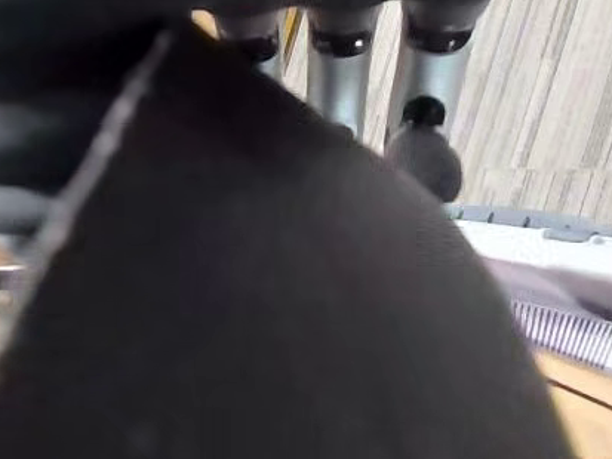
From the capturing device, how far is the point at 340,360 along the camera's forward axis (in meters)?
0.06

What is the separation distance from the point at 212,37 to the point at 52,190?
0.106ft

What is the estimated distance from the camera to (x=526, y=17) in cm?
109.1

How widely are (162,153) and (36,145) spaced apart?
16 millimetres

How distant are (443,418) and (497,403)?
0.051 feet

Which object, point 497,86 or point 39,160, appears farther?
point 497,86

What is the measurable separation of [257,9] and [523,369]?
0.08 metres

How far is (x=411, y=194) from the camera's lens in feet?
0.30

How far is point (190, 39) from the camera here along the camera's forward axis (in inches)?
2.56

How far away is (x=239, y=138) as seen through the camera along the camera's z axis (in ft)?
0.22

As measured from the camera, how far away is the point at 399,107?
0.433 feet

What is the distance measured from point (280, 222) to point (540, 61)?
1.14 metres

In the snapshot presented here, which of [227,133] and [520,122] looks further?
[520,122]

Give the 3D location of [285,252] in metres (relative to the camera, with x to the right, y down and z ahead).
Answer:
(-0.003, 0.003, 0.064)

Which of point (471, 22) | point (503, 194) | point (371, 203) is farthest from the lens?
point (503, 194)

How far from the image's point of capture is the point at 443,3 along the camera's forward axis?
9.4 centimetres

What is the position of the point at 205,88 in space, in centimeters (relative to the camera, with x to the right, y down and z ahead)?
(-1.4, -2.0, 6.5)

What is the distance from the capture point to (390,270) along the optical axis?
0.08 m

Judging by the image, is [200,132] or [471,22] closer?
[200,132]

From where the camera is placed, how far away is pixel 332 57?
0.12 meters

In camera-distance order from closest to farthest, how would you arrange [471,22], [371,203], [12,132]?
1. [12,132]
2. [371,203]
3. [471,22]

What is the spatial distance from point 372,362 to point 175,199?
35mm

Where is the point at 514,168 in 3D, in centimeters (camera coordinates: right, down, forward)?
(42.0, -12.6, 101.4)
